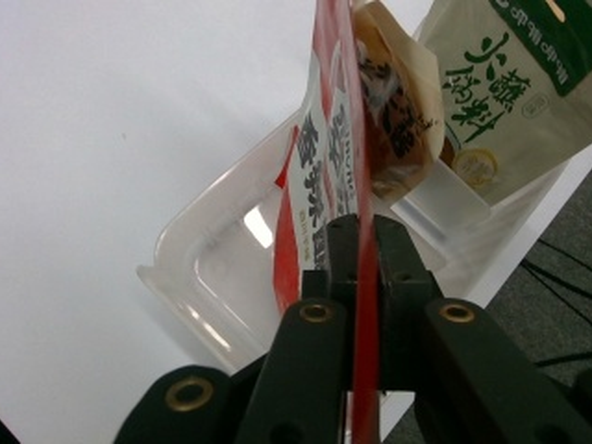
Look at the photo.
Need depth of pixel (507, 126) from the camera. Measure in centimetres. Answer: 23.2 centimetres
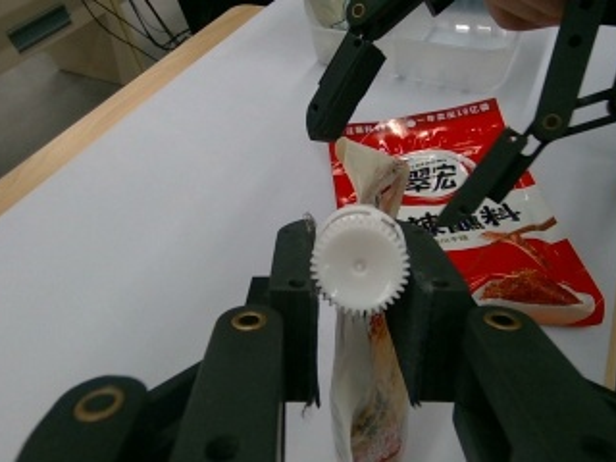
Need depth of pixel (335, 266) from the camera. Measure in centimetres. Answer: 8.5 centimetres
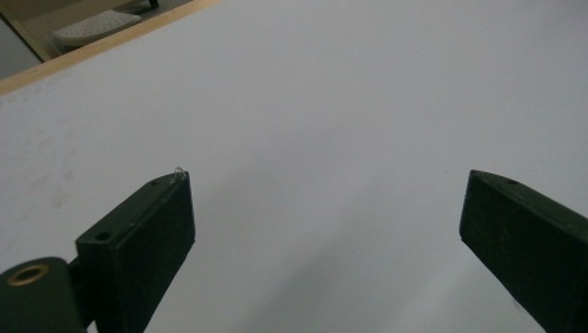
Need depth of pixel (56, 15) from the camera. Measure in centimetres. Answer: 107.6 centimetres
